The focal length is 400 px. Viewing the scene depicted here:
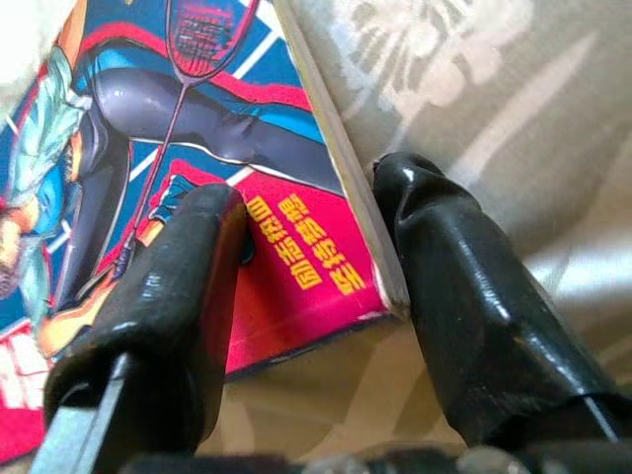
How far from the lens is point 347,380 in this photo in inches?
3.87

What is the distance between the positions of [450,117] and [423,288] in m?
0.048

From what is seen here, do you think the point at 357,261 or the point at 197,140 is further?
the point at 197,140

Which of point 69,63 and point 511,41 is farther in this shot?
point 69,63

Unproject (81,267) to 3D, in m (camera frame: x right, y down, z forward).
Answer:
(-0.084, 0.012, 0.143)

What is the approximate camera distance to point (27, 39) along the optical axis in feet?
0.580

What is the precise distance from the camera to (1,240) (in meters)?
0.168

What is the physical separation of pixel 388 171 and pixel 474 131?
0.024 metres

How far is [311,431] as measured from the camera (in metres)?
0.106

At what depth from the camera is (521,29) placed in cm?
9.0

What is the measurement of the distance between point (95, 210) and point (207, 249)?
3.98 inches

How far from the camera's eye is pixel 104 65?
0.150 metres

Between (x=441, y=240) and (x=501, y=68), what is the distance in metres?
0.052

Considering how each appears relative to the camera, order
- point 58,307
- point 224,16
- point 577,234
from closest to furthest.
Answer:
point 577,234
point 224,16
point 58,307

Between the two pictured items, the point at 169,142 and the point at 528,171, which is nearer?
the point at 528,171

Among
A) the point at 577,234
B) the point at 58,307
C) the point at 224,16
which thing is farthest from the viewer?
the point at 58,307

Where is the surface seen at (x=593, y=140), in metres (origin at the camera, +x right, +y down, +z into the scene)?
(0.059, -0.019, 0.081)

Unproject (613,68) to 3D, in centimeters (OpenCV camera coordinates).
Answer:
(6.2, -3.4, 8.0)

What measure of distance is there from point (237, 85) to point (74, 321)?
103 mm

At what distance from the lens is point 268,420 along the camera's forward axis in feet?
0.366

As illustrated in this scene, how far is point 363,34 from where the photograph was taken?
0.366 ft

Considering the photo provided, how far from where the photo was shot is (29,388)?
0.150 meters
